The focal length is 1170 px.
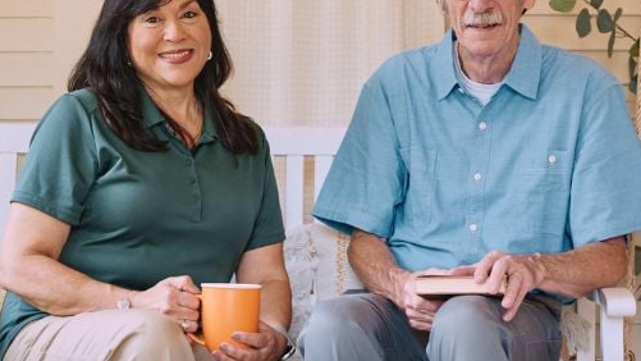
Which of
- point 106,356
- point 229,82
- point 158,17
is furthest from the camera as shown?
point 229,82

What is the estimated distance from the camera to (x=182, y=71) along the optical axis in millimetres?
2195

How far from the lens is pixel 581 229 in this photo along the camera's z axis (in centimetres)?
223

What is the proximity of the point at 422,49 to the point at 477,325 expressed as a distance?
0.73 meters

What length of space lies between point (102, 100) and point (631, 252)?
1084 mm

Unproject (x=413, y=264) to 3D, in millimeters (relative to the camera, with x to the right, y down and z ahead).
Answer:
(184, 165, 2316)

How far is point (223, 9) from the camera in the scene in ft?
9.50

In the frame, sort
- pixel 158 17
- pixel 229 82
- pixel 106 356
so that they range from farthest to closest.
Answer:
1. pixel 229 82
2. pixel 158 17
3. pixel 106 356

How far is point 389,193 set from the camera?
7.66 ft

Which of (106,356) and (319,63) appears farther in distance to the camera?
(319,63)

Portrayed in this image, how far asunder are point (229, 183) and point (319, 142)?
455mm

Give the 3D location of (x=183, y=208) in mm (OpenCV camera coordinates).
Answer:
(-247, 50, 2125)

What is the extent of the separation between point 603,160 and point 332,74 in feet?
2.95

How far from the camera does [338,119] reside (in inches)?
116

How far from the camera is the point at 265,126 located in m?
2.84

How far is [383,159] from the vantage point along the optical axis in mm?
2352

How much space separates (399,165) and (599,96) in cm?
42

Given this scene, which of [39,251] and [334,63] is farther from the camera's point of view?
[334,63]

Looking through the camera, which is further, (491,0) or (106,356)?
(491,0)

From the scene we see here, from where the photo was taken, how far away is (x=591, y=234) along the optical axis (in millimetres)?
2209

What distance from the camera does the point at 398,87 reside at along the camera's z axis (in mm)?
2388

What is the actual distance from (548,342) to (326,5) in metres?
1.16

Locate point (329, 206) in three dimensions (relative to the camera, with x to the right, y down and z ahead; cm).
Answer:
(2, 5, 236)
